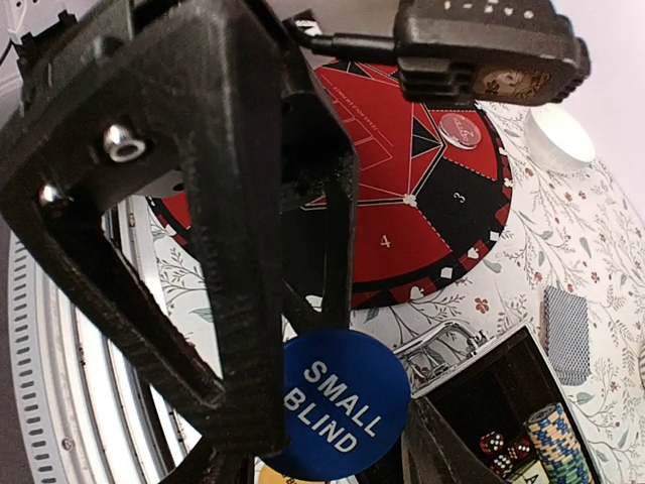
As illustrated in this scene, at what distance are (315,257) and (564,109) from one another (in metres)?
0.57

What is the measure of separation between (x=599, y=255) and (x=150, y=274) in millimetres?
539

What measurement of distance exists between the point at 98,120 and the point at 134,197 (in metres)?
0.32

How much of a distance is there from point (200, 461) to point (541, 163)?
506mm

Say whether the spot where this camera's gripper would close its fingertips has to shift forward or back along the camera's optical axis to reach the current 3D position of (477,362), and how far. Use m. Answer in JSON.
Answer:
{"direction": "forward", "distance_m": 0.153}

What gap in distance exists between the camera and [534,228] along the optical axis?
0.37m

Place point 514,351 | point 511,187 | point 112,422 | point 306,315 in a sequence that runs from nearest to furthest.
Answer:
point 306,315 < point 112,422 < point 514,351 < point 511,187

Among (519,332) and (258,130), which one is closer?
(258,130)

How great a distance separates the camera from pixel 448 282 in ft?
1.03

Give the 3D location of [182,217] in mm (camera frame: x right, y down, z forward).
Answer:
(-135, -22, 311)

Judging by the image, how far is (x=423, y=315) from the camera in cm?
29.8

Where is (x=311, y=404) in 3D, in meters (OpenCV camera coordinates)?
(-0.003, 0.043, 0.082)

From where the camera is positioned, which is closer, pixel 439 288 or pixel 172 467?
pixel 172 467

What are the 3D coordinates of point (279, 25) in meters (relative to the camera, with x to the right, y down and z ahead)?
(-0.012, -0.056, 0.078)

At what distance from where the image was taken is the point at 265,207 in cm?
5.2

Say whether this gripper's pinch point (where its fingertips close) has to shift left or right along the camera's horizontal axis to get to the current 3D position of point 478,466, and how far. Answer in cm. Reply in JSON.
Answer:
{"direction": "right", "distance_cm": 3.1}

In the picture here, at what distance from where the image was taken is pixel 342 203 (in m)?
0.13

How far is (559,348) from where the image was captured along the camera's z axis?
0.27m

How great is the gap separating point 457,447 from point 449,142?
0.41 metres

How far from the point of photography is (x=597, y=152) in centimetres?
47.7

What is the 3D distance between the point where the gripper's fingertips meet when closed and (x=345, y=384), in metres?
0.02

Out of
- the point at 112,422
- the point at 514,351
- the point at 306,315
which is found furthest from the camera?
the point at 514,351

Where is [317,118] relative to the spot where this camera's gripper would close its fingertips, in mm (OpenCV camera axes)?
(-3, -89, 6)

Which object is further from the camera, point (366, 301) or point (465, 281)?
point (465, 281)

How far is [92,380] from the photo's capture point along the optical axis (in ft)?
0.75

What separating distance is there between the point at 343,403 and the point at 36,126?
95mm

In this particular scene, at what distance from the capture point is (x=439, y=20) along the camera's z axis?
64 millimetres
